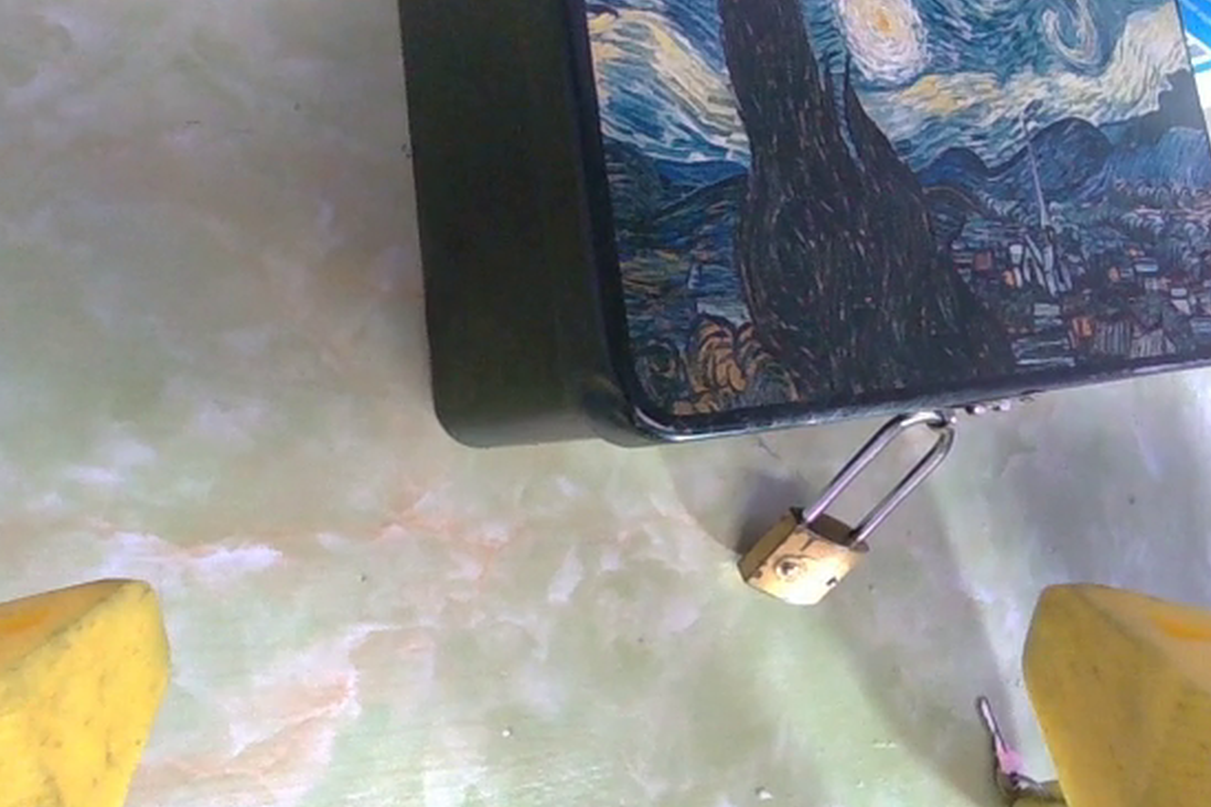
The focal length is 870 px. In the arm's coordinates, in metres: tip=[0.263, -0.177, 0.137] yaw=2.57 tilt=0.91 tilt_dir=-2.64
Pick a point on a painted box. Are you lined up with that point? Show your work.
Painted box: pixel (870, 104)
Going straight down, the gripper lands at: (308, 546)
Offset right in the picture ≈ 0.094 m
Offset up in the picture ≈ 0.098 m
Picture right, in the arm's axes = (cos(yaw), sin(yaw)) = (cos(2.57), sin(2.57)) = (-0.841, 0.541)
Picture up, in the arm's axes = (-sin(yaw), cos(yaw)) = (-0.541, -0.841)
Move = offset right × picture right + offset up × picture up = 0.094 × (-0.841, 0.541) + 0.098 × (-0.541, -0.841) = (-0.132, -0.032) m
Goal = tip + move = (0.263, -0.177) + (-0.132, -0.032) = (0.131, -0.209) m
Length of the move = √((-0.132)² + (-0.032)²) = 0.136 m
Lined up (within 0.02 m)? 0.136 ≥ 0.02, so no
